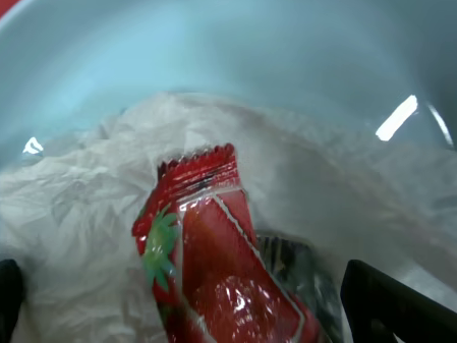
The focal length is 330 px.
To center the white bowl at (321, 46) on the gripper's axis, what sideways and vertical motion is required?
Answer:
4.2 cm right and 6.0 cm up
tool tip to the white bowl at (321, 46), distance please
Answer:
8.0 cm
